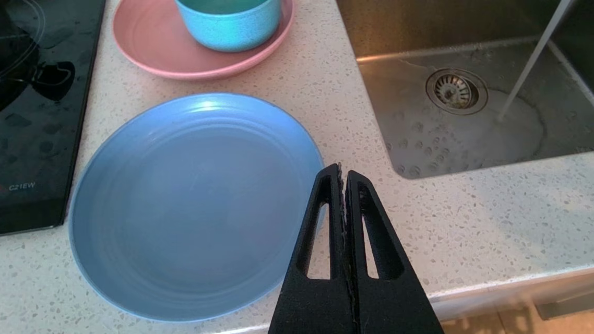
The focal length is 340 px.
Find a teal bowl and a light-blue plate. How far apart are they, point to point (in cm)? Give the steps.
Teal bowl: at (229, 24), depth ~ 33.6 cm
Light-blue plate: at (191, 203), depth ~ 29.5 cm
Gap across the image ~ 17.9 cm
Depth gap = 33.6 - 29.5 = 4.1 cm
Straight-line distance = sqrt(gap across the image**2 + depth gap**2) = sqrt(17.9**2 + 4.1**2) = 18.4 cm
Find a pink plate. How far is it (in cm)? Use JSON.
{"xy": [154, 41], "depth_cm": 38.7}
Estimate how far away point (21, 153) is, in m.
0.321
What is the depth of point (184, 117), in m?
0.323
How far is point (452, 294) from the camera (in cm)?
26.4
